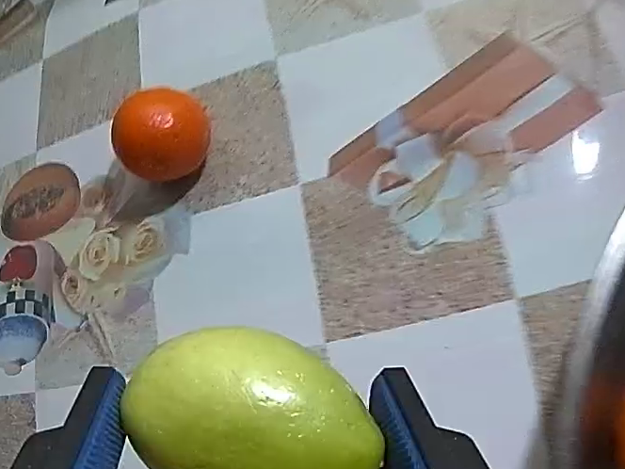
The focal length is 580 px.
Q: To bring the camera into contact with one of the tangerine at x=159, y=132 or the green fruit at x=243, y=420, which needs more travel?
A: The tangerine
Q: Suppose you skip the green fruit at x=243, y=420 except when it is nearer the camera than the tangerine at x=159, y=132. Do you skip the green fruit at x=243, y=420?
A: No
